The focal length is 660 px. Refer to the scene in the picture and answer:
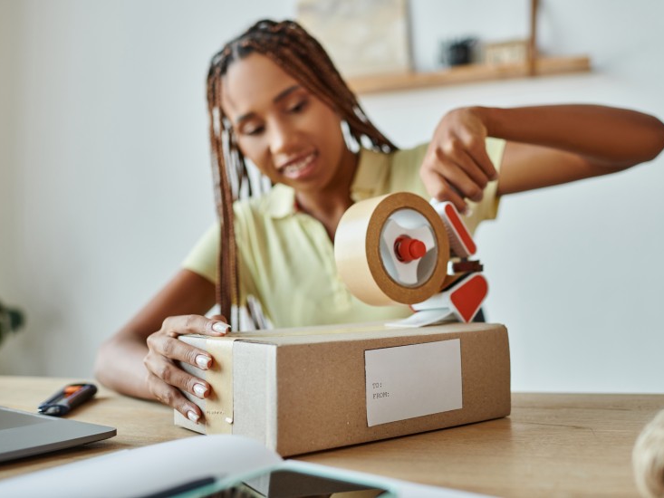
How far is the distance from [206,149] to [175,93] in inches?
10.7

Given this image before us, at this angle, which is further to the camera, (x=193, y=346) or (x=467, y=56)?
(x=467, y=56)

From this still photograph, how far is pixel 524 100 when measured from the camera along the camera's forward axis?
84.9 inches

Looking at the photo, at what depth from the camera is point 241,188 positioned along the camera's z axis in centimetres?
140

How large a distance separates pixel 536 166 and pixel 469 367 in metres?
0.56

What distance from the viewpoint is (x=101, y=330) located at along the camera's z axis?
2718 mm

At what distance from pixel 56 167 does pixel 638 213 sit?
7.53ft

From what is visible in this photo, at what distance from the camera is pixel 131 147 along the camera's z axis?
2.70 m

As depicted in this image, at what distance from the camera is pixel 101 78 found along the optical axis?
9.02 feet

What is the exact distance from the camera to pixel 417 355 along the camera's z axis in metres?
0.66

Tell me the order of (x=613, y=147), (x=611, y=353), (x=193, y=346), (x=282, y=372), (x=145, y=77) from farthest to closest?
(x=145, y=77) > (x=611, y=353) > (x=613, y=147) > (x=193, y=346) > (x=282, y=372)

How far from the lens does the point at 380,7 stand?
227 cm

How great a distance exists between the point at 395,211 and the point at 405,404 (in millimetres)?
201

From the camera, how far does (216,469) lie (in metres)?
0.49

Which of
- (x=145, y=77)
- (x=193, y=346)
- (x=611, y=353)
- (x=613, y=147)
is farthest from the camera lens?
(x=145, y=77)

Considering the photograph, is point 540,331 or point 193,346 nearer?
point 193,346

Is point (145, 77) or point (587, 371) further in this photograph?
point (145, 77)

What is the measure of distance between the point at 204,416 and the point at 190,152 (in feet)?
6.73

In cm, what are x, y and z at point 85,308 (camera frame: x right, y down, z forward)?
(-103, 25, 275)

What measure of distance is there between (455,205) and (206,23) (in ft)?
6.86

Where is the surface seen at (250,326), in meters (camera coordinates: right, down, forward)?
(-0.18, 0.17, 1.44)

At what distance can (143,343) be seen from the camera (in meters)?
1.14

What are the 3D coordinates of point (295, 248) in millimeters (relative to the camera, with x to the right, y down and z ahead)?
(-74, -1, 1341)
